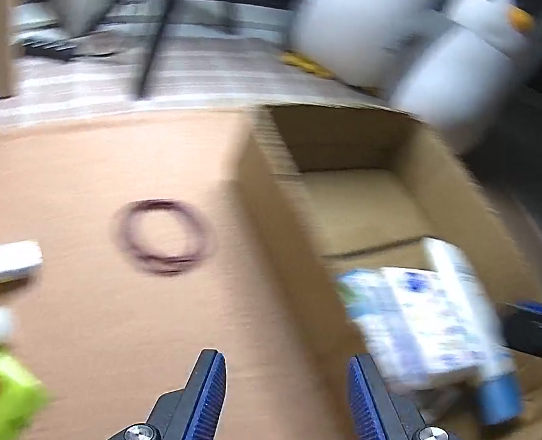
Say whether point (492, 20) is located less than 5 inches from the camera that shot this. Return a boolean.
False

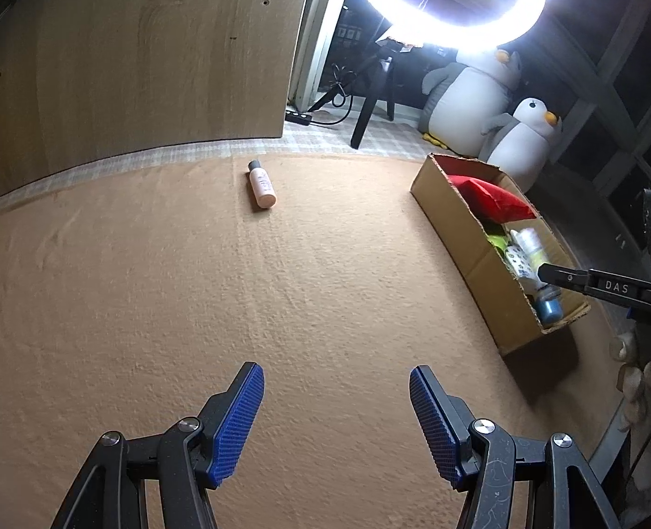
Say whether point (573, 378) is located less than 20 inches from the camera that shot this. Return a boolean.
True

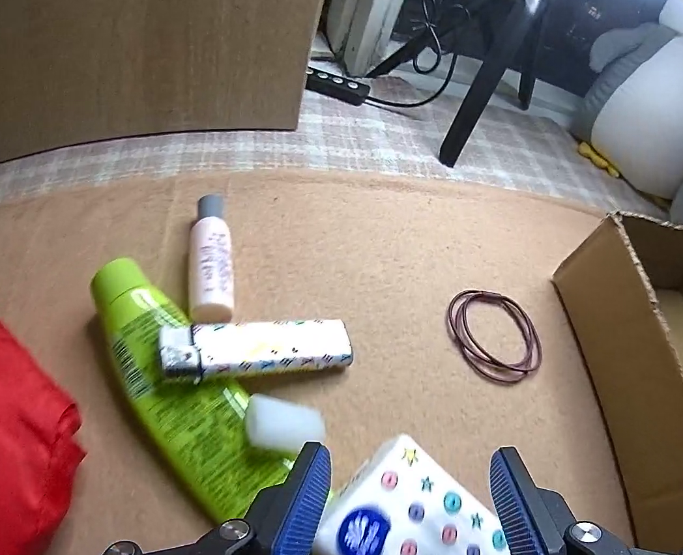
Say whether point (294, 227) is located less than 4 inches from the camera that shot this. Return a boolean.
False

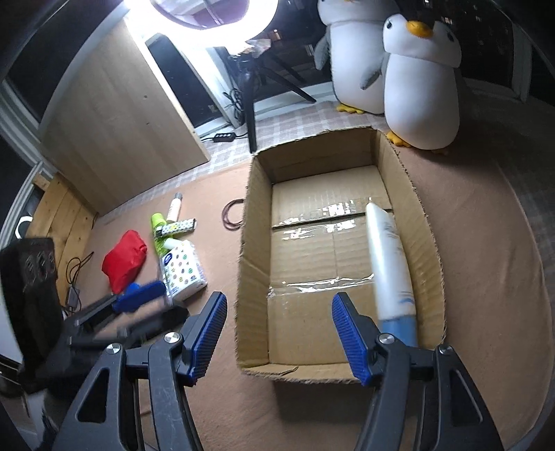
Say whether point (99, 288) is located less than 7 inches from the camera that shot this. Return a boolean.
False

